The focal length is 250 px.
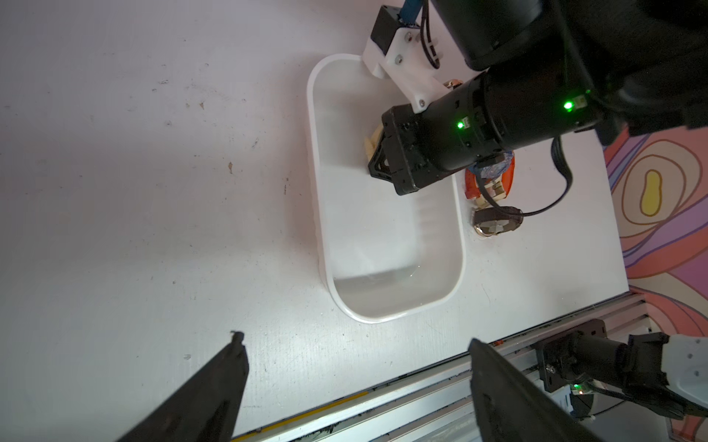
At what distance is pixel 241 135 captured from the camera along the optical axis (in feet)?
0.842

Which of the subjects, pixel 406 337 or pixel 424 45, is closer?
pixel 424 45

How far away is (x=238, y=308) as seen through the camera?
0.775 ft

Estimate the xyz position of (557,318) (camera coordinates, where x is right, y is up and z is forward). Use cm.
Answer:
(35.4, -16.5, 43.3)

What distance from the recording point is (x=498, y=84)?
16.0cm

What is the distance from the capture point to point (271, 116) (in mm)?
271

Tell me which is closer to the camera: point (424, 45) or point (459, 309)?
point (424, 45)

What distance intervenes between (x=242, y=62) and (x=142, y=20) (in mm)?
88

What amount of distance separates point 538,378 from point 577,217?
0.987 feet

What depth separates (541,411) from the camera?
0.201 ft

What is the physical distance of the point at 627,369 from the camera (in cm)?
33.7

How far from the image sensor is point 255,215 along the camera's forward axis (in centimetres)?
25.2

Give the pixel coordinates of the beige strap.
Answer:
[372,143]

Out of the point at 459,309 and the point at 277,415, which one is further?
the point at 459,309

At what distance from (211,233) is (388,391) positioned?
0.835 ft

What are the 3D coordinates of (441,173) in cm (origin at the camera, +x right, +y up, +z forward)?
(7.6, 3.6, 21.9)

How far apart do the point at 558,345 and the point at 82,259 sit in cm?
61.0

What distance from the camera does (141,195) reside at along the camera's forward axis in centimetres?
21.7
